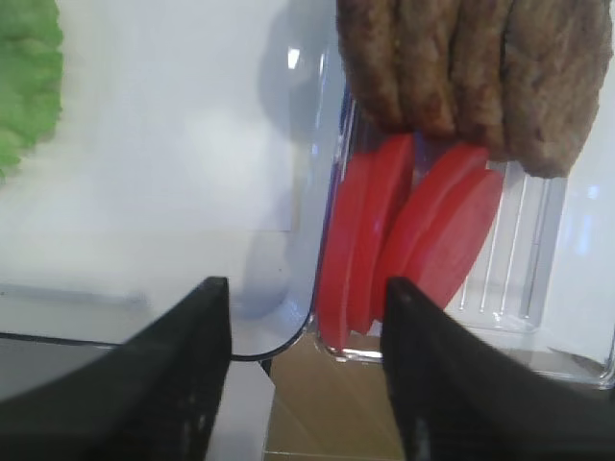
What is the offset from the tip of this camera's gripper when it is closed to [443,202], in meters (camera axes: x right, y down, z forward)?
(0.048, -0.030, 0.046)

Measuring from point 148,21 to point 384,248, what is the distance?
0.480ft

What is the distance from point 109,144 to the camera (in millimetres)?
213

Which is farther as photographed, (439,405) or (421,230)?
(421,230)

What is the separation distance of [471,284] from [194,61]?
0.572 ft

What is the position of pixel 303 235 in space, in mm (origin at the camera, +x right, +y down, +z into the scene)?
(-3, 10, 226)

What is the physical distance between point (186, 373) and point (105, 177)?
6.10 inches

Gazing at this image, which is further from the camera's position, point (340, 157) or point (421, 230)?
point (340, 157)

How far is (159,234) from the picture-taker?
21.8 cm

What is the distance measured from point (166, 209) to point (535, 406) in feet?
0.608

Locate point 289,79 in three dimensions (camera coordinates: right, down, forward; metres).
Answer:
(-0.010, -0.064, 0.220)

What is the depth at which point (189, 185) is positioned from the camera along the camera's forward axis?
218 mm

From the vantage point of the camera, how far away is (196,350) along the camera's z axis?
0.089 meters

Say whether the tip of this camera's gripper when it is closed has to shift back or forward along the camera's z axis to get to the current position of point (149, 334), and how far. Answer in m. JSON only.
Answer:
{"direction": "back", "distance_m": 0.036}

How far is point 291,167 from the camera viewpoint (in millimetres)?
223

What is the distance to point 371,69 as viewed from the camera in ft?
0.520

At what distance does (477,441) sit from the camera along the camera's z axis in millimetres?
60

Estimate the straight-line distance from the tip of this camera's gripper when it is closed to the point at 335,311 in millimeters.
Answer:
44

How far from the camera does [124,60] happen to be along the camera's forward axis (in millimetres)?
211

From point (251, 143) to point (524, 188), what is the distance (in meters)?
0.140

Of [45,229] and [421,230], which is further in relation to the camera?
[45,229]

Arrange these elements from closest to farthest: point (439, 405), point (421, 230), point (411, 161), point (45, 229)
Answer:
1. point (439, 405)
2. point (421, 230)
3. point (411, 161)
4. point (45, 229)

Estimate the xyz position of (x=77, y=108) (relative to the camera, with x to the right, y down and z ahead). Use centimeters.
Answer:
(-10.3, -4.8, 21.0)

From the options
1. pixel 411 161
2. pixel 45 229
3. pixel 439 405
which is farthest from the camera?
pixel 45 229

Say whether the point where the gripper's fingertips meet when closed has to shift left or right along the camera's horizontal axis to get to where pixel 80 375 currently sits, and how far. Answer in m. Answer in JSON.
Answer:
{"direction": "left", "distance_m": 0.034}

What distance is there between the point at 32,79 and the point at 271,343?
148 millimetres

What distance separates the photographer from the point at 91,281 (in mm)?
216
